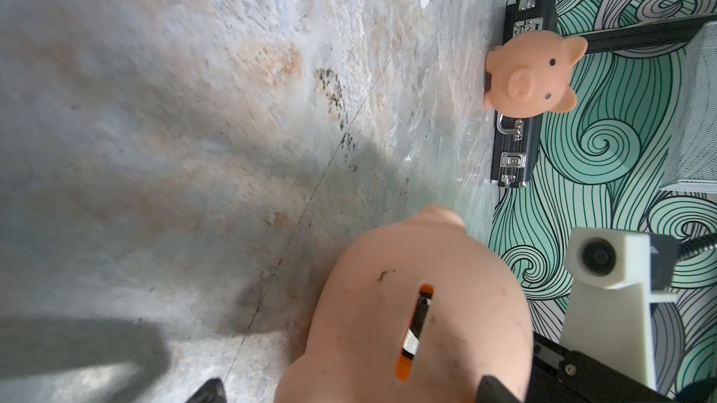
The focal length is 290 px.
How far across, left or right, is the pink pig at [530, 65] from the jaws (mm)?
=> It comes to 233 millimeters right.
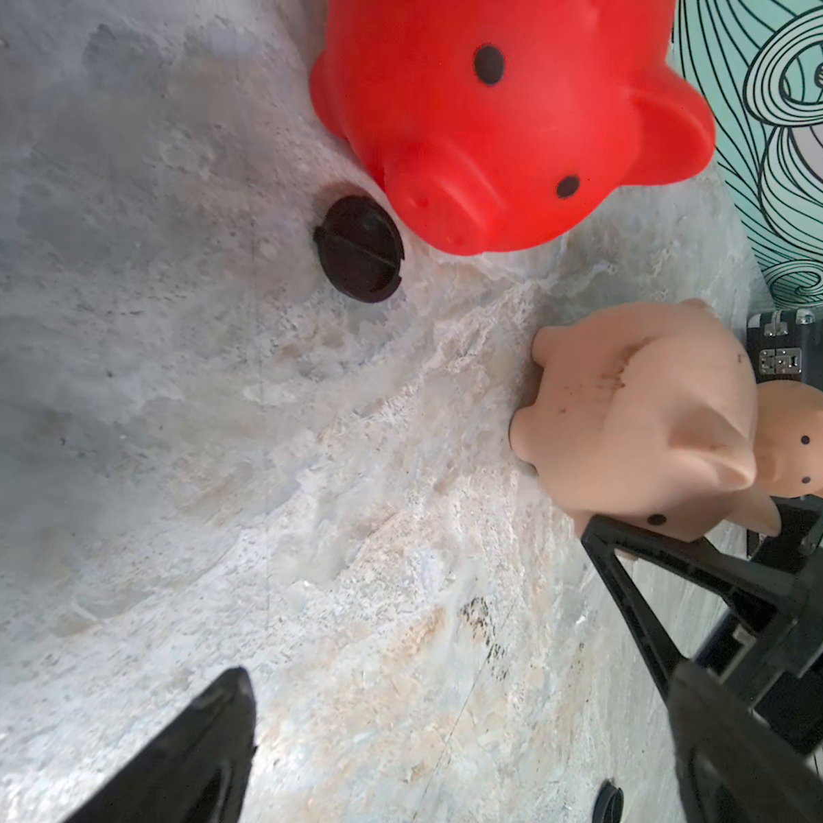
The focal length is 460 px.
How far across, left or right, is the peach-pink piggy bank at [632, 435] from the jaws (mm)?
=> It comes to 76 millimeters right.
